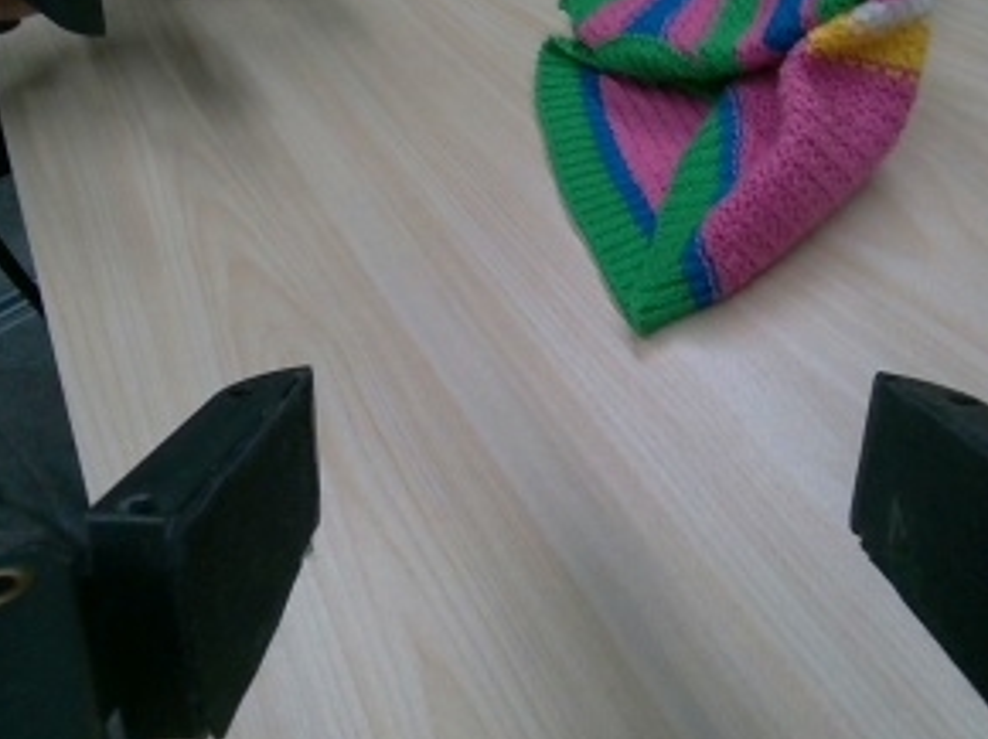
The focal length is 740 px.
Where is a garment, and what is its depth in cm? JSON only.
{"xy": [747, 107], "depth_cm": 22.5}
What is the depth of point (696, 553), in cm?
17.3
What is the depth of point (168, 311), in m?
0.257
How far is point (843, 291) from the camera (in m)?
0.204
